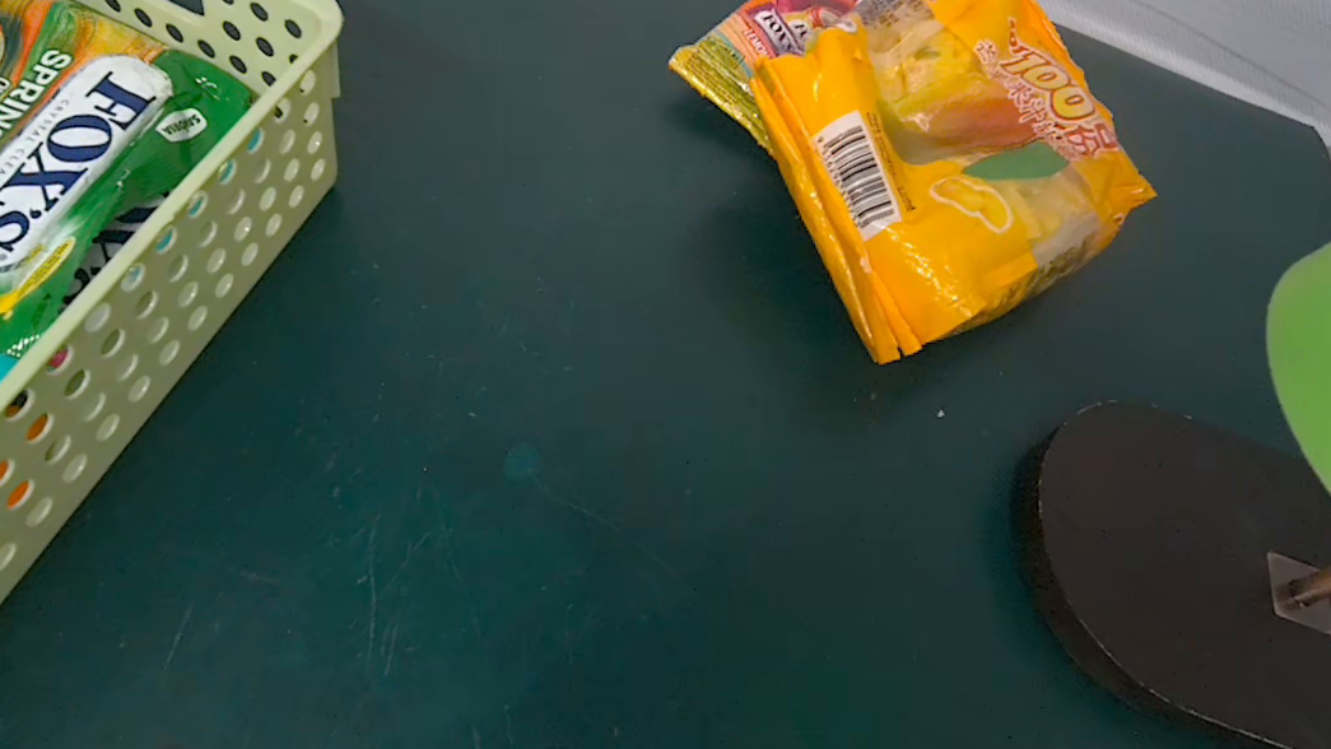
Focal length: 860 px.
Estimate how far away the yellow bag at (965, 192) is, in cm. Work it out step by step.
Real span ≈ 14.8 cm
Edges: (858, 4), (1025, 297)
Apparent span = √((1025 − 858)² + (297 − 4)²) = 337 px
Distance from the camera = focal length × real span ÷ apparent span = 860 × 14.8 ÷ 337 = 37.8 cm
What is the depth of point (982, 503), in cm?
36.2
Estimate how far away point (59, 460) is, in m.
0.267
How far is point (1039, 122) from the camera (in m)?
0.395
